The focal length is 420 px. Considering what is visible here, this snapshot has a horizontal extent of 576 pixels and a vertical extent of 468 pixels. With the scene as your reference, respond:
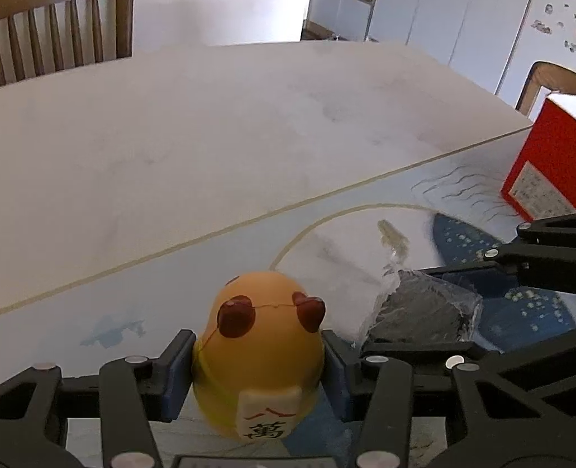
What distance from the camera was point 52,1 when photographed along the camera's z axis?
2.400 feet

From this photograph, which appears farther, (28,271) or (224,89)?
(224,89)

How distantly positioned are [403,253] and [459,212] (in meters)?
0.09

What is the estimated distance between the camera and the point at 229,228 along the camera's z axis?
0.27 metres

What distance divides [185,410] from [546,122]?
34.0cm

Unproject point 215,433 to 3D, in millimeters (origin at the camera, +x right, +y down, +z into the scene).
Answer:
(-32, 90, 173)

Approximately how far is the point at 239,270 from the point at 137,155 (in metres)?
0.14

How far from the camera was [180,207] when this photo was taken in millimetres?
276

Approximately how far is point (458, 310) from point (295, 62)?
1.324 feet

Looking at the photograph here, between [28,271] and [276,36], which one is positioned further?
[276,36]

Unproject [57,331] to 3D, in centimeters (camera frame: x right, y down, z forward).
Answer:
(-12.1, 5.1, 19.3)

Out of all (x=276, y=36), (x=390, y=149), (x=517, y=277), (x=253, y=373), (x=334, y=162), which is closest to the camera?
(x=253, y=373)

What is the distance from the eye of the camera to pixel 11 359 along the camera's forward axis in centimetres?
17.4

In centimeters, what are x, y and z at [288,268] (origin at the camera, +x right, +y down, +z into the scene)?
(0.0, 2.1, 25.4)

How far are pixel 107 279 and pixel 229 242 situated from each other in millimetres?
79

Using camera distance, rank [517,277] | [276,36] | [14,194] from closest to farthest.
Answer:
[517,277] < [14,194] < [276,36]

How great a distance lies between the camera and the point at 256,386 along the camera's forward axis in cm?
11.6

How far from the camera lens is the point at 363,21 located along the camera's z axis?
2478mm

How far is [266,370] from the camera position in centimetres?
11.5

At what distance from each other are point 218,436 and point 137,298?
8.9 cm

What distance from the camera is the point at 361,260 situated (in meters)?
0.27

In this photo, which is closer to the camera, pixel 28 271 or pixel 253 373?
pixel 253 373

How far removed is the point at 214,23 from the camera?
1.10m
